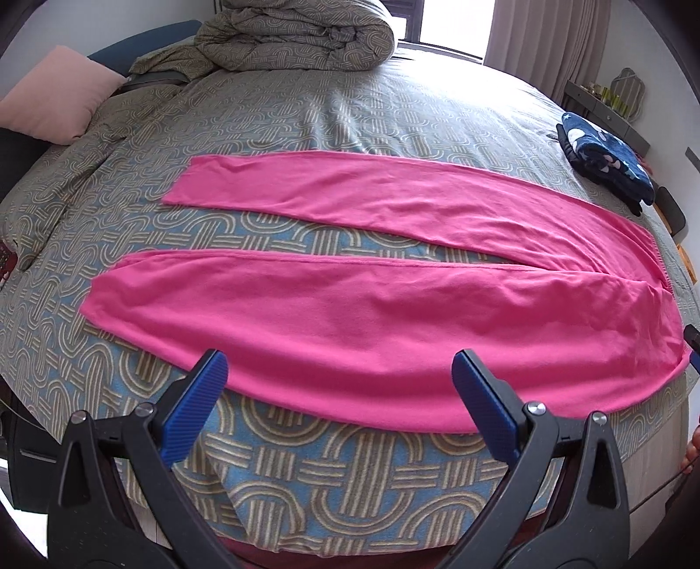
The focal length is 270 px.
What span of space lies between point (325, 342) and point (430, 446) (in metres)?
0.107

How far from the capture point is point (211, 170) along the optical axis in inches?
12.84

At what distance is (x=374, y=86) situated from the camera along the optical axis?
0.544 m

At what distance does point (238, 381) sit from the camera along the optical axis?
0.170m

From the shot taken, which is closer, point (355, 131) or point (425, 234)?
point (425, 234)

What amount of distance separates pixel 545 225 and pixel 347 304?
0.943 feet

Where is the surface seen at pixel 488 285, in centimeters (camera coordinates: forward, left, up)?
(20.8, -12.9, -0.7)

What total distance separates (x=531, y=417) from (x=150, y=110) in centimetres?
85.0

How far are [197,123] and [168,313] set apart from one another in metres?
0.455

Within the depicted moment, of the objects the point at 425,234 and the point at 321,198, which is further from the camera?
the point at 321,198

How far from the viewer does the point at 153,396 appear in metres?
0.158

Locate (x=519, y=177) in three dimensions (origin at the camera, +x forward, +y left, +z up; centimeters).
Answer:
(33.9, -29.0, 16.0)

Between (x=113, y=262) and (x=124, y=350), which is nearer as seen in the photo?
(x=124, y=350)

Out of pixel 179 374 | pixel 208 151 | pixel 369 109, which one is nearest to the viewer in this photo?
pixel 179 374

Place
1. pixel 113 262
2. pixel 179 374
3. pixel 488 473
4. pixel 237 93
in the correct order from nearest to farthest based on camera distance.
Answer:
1. pixel 488 473
2. pixel 179 374
3. pixel 113 262
4. pixel 237 93

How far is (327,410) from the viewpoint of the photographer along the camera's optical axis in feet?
0.529

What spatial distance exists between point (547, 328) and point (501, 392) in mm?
172

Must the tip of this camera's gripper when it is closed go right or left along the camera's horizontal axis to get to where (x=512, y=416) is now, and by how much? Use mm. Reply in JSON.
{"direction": "right", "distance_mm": 56}

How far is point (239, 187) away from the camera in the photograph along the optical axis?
0.996ft

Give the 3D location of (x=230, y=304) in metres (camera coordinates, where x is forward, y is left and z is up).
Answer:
(0.208, 0.087, -0.022)

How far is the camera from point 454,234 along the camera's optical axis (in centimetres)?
26.1

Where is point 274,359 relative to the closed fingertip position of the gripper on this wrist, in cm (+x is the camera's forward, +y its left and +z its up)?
(4.8, 4.4, -2.2)

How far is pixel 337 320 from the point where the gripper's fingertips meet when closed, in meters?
0.072

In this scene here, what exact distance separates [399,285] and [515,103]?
87.4 cm

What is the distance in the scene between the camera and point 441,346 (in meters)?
0.187

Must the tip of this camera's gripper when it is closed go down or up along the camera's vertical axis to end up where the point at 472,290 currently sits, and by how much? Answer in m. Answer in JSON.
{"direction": "up", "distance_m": 0.024}

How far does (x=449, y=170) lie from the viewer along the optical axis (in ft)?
1.080
